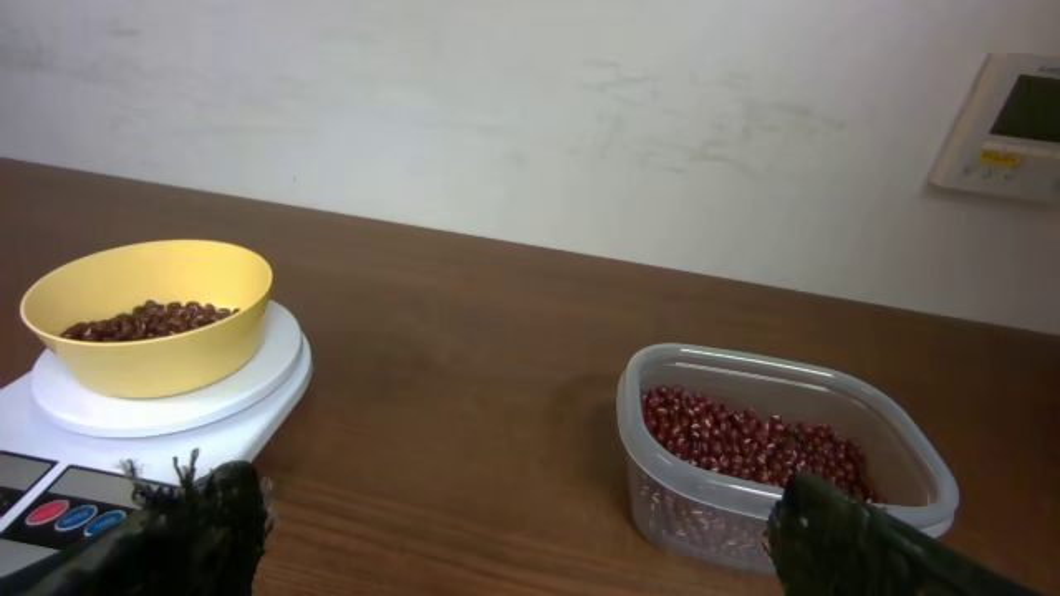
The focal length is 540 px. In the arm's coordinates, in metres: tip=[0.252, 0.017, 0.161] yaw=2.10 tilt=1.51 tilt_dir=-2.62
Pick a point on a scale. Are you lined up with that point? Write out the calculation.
Scale: at (72, 429)
Where the gripper would land, going straight down: below the picture
Offset right in the picture ~ -0.223 m
Offset up in the picture ~ 0.146 m
Picture right, in the arm's axes = (cos(yaw), sin(yaw)) = (cos(2.10), sin(2.10)) = (-0.505, 0.863)
Picture up, in the arm's axes = (-sin(yaw), cos(yaw)) = (-0.863, -0.505)
Move = offset right * picture right + offset up * picture up = -0.223 * (-0.505, 0.863) + 0.146 * (-0.863, -0.505) = (-0.013, -0.266) m
New position = tip + move = (0.252, 0.017) + (-0.013, -0.266) = (0.239, -0.249) m
Length of the move = sqrt((-0.013)**2 + (-0.266)**2) = 0.266 m
Lined up (within 0.02 m)? 0.266 >= 0.02, so no
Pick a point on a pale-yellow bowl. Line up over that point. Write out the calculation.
Pale-yellow bowl: at (163, 272)
Where the gripper would land, going straight down: below the picture
Offset right in the picture ~ -0.228 m
Offset up in the picture ~ 0.248 m
Picture right, in the arm's axes = (cos(yaw), sin(yaw)) = (cos(2.10), sin(2.10)) = (-0.505, 0.863)
Picture up, in the arm's axes = (-sin(yaw), cos(yaw)) = (-0.863, -0.505)
Move = offset right * picture right + offset up * picture up = -0.228 * (-0.505, 0.863) + 0.248 * (-0.863, -0.505) = (-0.099, -0.322) m
New position = tip + move = (0.252, 0.017) + (-0.099, -0.322) = (0.153, -0.305) m
Length of the move = sqrt((-0.099)**2 + (-0.322)**2) = 0.337 m
Lined up to begin with (within 0.02 m)? 0.337 >= 0.02, so no
